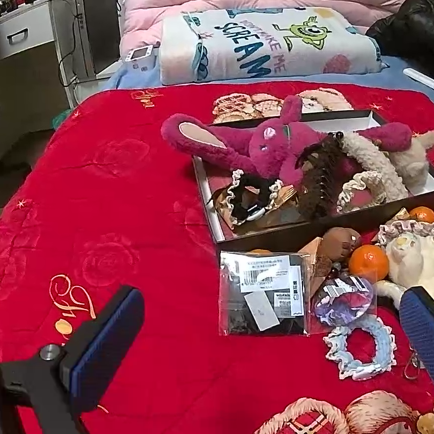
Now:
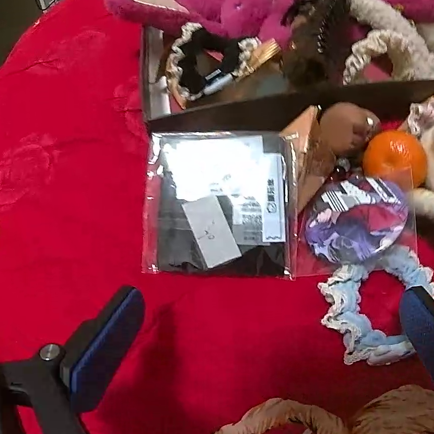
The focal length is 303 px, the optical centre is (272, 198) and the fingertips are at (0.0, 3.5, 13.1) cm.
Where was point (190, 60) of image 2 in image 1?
[238, 199]
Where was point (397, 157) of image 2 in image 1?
[368, 263]
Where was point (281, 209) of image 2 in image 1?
[301, 297]
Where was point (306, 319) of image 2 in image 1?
[316, 356]
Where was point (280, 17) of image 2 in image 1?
[294, 161]
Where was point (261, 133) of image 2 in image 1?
[288, 253]
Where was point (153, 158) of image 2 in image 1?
[221, 266]
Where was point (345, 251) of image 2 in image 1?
[338, 319]
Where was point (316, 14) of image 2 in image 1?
[318, 161]
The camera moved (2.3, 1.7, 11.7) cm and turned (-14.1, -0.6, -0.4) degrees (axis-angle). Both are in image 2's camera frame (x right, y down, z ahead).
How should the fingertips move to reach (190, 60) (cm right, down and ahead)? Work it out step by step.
In image 1: (238, 199)
Lens distortion: too large to triangulate
Depth by eye ≈ 18.0 cm
Right of the camera ≈ -5.4 cm
Down from the camera ≈ -9.1 cm
Offset = (right, down, depth) - fingertips = (-5.4, -9.1, 18.0) - (0.0, 3.5, 13.1) = (-5.4, -12.6, 4.9) cm
Between the fingers? no
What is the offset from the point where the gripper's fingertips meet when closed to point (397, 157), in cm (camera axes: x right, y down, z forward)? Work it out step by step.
In image 1: (368, 263)
Lens distortion: too large to triangulate
Depth by eye ≈ 15.9 cm
Right of the camera ≈ 7.0 cm
Down from the camera ≈ -2.3 cm
Offset = (right, down, depth) - fingertips = (7.0, -2.3, 15.9) - (0.0, 3.5, 13.1) = (7.0, -5.8, 2.8) cm
Between the fingers? no
